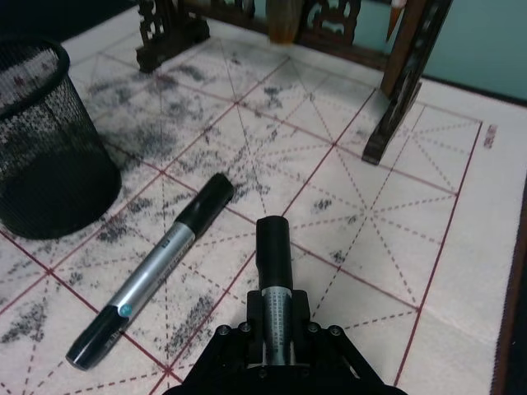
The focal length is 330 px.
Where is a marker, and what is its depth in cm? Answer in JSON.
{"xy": [94, 343], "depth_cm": 16.2}
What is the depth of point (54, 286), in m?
0.20
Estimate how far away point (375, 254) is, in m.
0.21
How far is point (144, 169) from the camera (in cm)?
25.5
